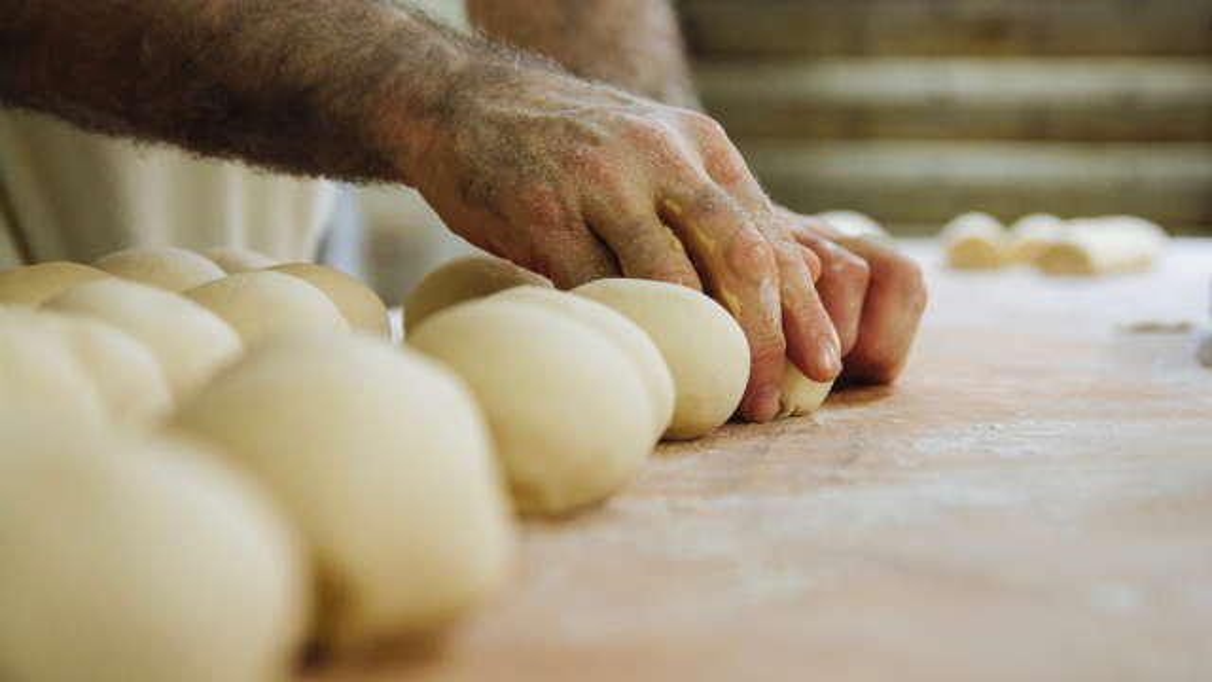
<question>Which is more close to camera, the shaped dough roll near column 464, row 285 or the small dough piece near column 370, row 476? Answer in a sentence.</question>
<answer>From the camera's viewpoint, the closer of the shaped dough roll near column 464, row 285 and the small dough piece near column 370, row 476 is the small dough piece.</answer>
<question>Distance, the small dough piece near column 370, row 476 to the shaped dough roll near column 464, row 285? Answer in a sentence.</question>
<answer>Going straight from the small dough piece near column 370, row 476 to the shaped dough roll near column 464, row 285 covers 27.4 centimeters.</answer>
